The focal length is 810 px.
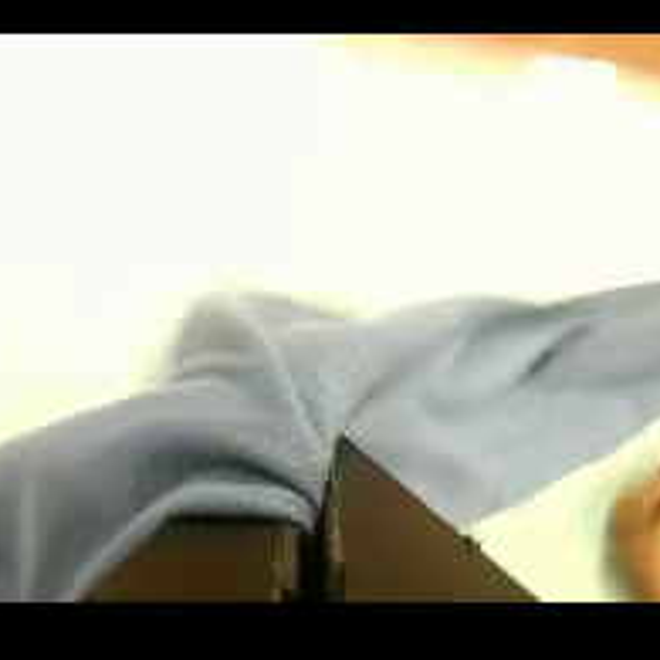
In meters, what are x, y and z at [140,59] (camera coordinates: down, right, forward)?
(-0.196, -0.137, 0.585)

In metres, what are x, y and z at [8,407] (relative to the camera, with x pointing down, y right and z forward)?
(0.044, -0.183, 0.461)

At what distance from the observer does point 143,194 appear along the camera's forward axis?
1.802 ft

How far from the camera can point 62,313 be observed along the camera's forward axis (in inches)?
19.64

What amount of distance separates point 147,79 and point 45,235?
0.153 metres

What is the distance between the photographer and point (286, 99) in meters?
0.641

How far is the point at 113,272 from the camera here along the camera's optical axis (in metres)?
0.524

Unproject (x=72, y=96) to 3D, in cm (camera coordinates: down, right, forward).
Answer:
(-15.6, -17.1, 53.9)

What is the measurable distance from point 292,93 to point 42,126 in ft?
0.694

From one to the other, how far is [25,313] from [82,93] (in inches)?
6.39

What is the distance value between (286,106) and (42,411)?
0.312 metres

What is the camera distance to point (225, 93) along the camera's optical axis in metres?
0.615

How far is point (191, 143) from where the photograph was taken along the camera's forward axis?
0.580m

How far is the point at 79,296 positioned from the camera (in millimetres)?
508

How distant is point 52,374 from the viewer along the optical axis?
0.484 metres

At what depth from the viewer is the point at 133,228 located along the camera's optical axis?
0.539 meters
